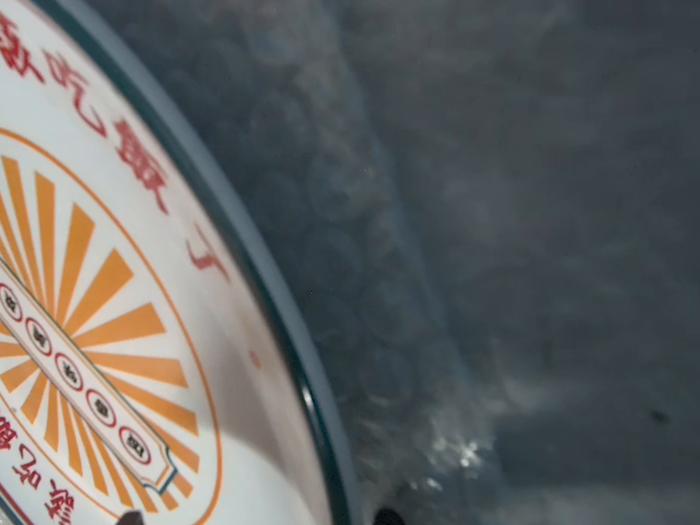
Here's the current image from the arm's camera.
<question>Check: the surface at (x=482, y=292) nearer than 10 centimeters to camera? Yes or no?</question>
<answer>Yes.</answer>
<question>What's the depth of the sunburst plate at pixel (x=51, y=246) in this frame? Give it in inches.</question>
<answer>~4 inches.</answer>
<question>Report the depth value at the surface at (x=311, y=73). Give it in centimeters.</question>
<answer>~7 centimeters.</answer>
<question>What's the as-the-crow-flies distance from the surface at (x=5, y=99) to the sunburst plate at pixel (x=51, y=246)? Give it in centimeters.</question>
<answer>~3 centimeters.</answer>
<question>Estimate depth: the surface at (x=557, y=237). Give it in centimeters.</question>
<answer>~7 centimeters.</answer>
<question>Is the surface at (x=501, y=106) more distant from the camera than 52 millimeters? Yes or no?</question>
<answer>Yes.</answer>
